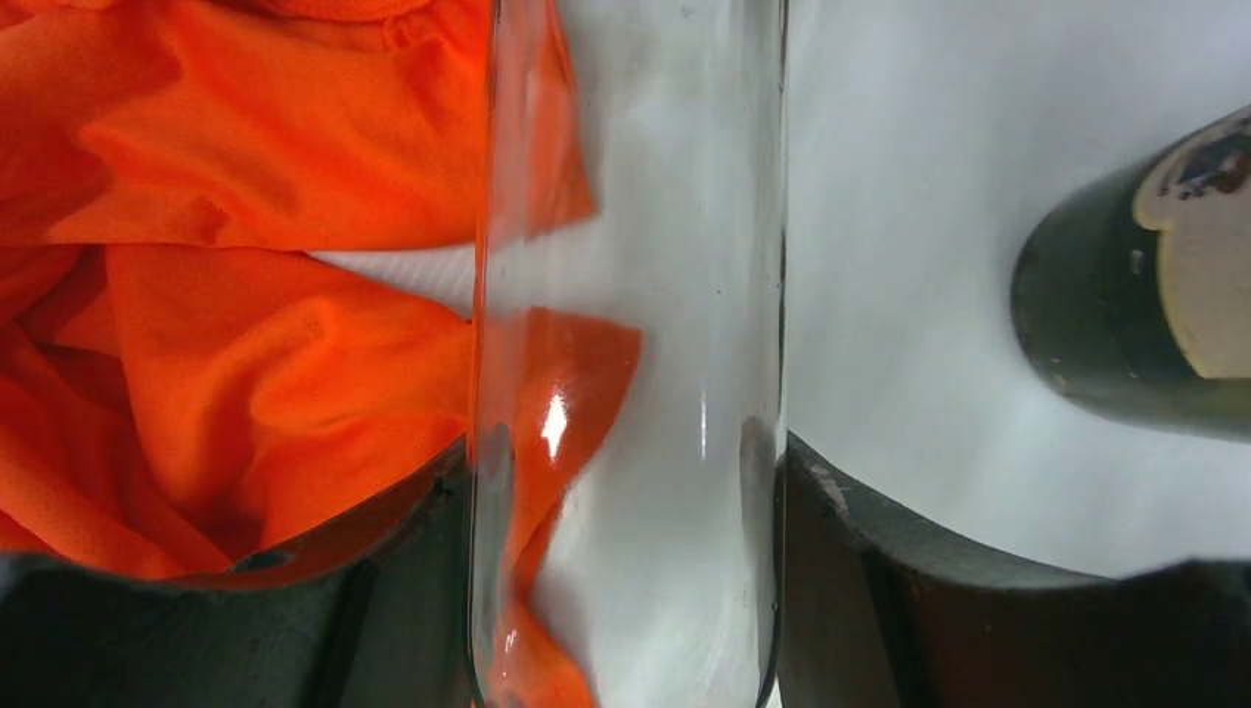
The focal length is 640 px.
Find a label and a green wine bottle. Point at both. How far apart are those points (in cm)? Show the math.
Label: at (1192, 202), depth ≈ 12.0 cm
Green wine bottle: at (1132, 279), depth ≈ 13.4 cm
Gap in the image plane ≈ 1.3 cm
Depth gap = 13.4 − 12.0 = 1.4 cm
Straight-line distance = √(gap in the image plane² + depth gap²) = √(1.3² + 1.4²) = 1.9 cm
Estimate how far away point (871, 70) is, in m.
0.197
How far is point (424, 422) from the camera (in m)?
0.187
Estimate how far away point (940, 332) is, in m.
0.193
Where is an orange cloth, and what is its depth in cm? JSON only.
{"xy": [236, 133], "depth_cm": 19.8}
